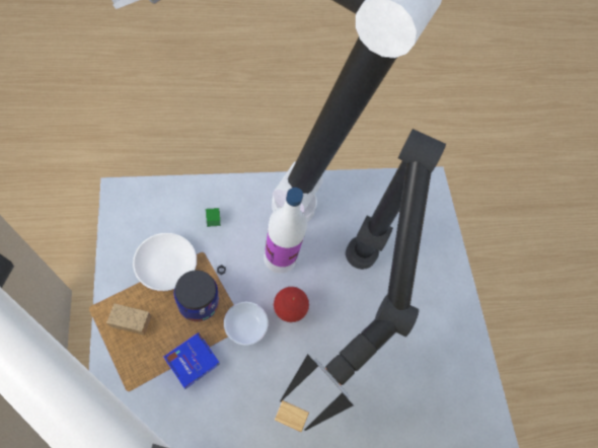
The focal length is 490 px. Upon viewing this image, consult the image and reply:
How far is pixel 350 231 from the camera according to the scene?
1.20 metres

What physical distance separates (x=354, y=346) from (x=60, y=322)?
128.0 centimetres

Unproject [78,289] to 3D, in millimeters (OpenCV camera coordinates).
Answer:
(-849, 252, 1894)

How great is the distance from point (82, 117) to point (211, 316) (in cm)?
157.0

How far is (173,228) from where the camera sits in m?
1.14

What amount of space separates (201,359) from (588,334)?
177.9cm

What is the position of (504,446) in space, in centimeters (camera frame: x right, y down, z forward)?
(42.5, 46.1, 102.3)

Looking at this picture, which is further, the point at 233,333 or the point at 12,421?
the point at 12,421

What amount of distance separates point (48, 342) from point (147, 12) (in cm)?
246.2

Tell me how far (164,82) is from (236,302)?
5.318 ft

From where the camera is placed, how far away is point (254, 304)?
1.06 m

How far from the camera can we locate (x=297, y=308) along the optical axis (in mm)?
1027

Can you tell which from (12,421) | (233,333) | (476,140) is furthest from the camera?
(476,140)

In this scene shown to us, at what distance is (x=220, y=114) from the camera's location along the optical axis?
233.0 centimetres

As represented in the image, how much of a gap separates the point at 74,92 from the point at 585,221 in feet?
8.02

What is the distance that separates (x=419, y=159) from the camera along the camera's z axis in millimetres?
831

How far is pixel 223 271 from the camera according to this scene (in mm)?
1102

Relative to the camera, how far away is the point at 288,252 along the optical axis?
101.9 cm

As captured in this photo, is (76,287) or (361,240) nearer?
(361,240)

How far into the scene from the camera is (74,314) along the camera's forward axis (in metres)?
1.85

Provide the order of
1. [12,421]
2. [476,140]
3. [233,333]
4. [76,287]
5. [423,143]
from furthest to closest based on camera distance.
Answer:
1. [476,140]
2. [76,287]
3. [12,421]
4. [233,333]
5. [423,143]

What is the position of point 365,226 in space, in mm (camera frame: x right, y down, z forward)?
(139, 5, 1034)
